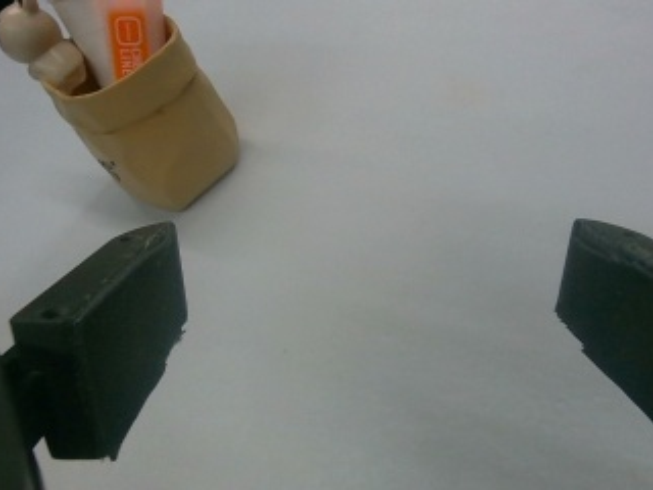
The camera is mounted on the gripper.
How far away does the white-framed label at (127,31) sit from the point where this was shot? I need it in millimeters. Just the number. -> 204
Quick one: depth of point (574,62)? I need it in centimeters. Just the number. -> 23.9
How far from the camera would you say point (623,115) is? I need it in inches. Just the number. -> 8.2
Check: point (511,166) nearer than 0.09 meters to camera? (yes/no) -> No
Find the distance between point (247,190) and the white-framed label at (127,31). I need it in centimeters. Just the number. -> 9.2
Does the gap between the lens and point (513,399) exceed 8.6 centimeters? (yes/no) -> Yes
